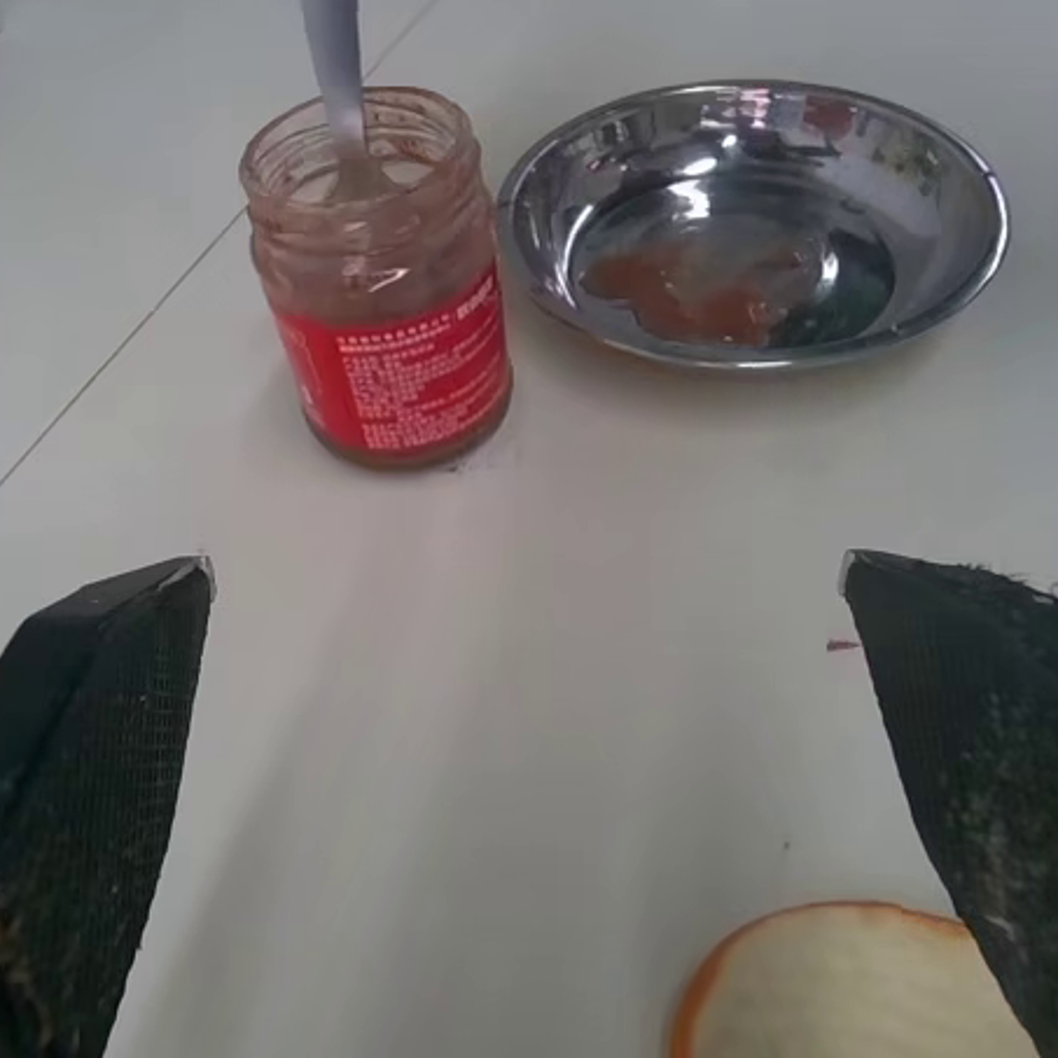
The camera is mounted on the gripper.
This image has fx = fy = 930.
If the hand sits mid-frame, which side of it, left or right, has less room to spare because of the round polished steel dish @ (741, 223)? right
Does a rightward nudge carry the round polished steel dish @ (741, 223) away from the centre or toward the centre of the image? away from the centre
